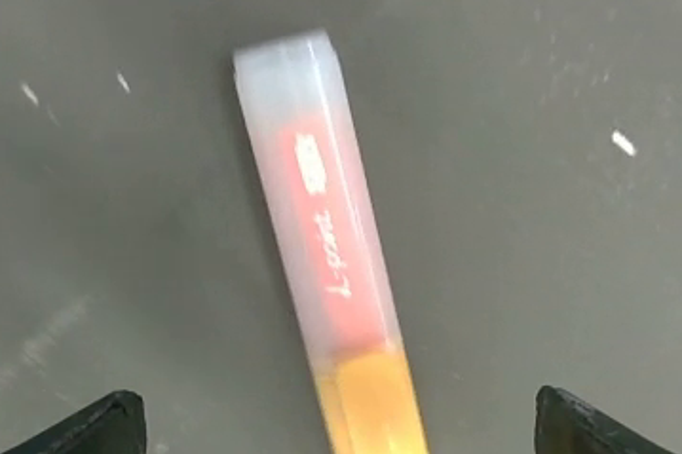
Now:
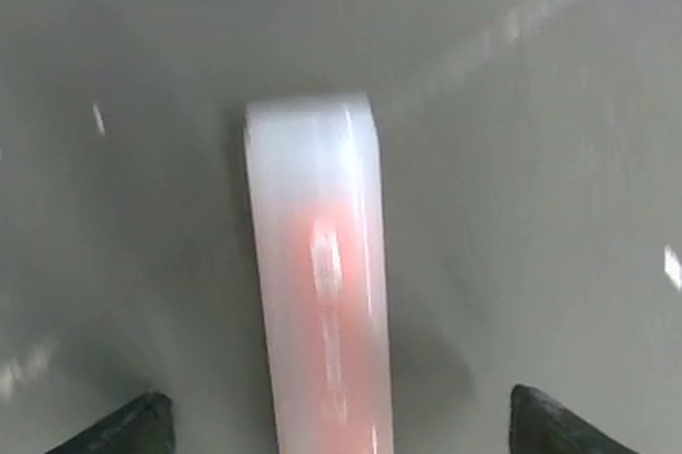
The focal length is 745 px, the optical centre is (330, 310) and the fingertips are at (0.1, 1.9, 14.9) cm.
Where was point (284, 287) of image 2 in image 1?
[281, 193]
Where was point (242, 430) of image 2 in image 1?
[270, 326]
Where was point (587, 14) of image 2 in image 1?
out of view
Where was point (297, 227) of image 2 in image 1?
[283, 141]
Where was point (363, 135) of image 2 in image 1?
[325, 59]
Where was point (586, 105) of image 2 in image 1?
[514, 9]
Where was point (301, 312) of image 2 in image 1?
[297, 211]
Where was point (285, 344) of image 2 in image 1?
[290, 239]
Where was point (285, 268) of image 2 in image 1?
[280, 177]
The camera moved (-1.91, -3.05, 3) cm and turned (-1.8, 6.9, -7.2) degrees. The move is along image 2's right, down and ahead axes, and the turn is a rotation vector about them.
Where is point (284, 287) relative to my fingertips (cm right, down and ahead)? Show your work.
Same point in image 1: (281, 193)
Lens distortion: small
Without the rotation = (281, 193) rotated by (1.8, -6.9, 7.2) degrees = (206, 156)
Disparity in y = 156 - 287 = -131 px
Pixels from centre = 156 - 310 = -154 px
Depth = (focal length * move down - pixels from centre * move ahead) / disparity = (745 * (-3.05) - (-154) * 3) / (-131) = (-2272.25 - (-462)) / (-131) = -1810.25 / (-131) = 13.8 cm
Right of the camera = (x - centre x) * depth / focal length = (284 - 330) * 13.8 / 745 = -0.9 cm
Down from the camera = (y - centre y) * depth / focal length = (287 - 310) * 13.8 / 745 = -0.4 cm
From the fingertips = (right, down, depth) - fingertips = (-0.9, -0.4, 13.8) - (0.1, 1.9, 14.9) = (-1.0, -2.3, -1.1) cm
If I closed now, would that point be between the fingertips? no
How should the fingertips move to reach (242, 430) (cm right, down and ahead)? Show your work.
Same point in image 1: (270, 326)
Lens distortion: small
Without the rotation = (270, 326) rotated by (1.8, -6.9, 7.2) degrees = (179, 289)
Disparity in y = 289 - 430 = -141 px
Pixels from centre = 289 - 310 = -21 px
Depth = (focal length * move down - pixels from centre * move ahead) / disparity = (745 * (-3.05) - (-21) * 3) / (-141) = (-2272.25 - (-63)) / (-141) = -2209.25 / (-141) = 15.7 cm
Right of the camera = (x - centre x) * depth / focal length = (242 - 330) * 15.7 / 745 = -1.9 cm
Down from the camera = (y - centre y) * depth / focal length = (430 - 310) * 15.7 / 745 = 2.5 cm
From the fingertips = (right, down, depth) - fingertips = (-1.9, 2.5, 15.7) - (0.1, 1.9, 14.9) = (-2.0, 0.6, 0.8) cm
If I closed now, would that point be between the fingertips? yes
